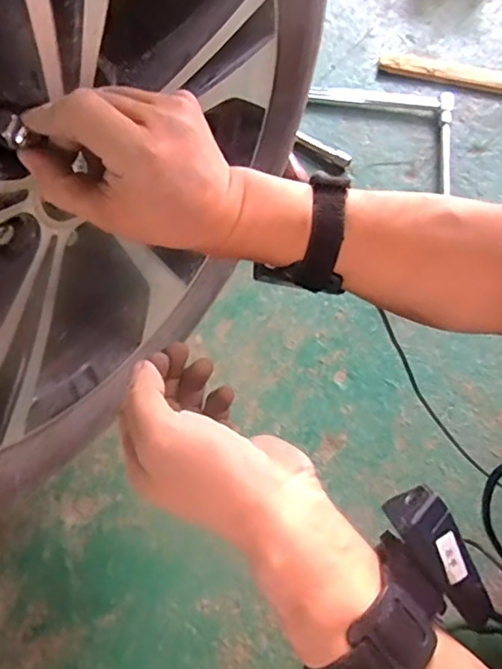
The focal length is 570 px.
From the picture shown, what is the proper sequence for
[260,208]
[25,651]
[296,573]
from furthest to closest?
[25,651], [260,208], [296,573]

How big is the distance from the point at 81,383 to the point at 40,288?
135mm

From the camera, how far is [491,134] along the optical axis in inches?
36.06

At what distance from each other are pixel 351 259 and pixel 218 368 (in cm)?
43.7

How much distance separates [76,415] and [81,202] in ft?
0.859

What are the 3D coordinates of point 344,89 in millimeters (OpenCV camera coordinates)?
(165, -435, 957)

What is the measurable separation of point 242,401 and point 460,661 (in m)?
0.482

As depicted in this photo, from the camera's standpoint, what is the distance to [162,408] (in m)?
0.301

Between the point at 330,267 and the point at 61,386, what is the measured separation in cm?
26.7

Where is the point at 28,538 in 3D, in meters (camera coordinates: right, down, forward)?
(-0.258, 0.233, 0.698)

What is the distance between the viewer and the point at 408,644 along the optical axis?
10.94 inches

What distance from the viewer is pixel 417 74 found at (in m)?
0.949

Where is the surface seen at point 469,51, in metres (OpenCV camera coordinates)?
(0.409, -0.533, 1.002)

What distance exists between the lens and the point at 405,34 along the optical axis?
100.6 centimetres

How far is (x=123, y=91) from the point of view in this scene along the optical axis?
311 millimetres

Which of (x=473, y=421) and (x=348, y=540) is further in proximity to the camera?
(x=473, y=421)

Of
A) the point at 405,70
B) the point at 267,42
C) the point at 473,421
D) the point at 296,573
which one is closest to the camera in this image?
the point at 296,573

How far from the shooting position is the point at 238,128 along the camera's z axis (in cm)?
49.6

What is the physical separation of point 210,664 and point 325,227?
1.700 feet

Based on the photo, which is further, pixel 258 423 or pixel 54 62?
pixel 258 423

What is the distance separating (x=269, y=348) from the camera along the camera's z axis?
2.571ft

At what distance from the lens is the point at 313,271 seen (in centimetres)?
36.8

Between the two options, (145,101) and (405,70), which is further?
(405,70)
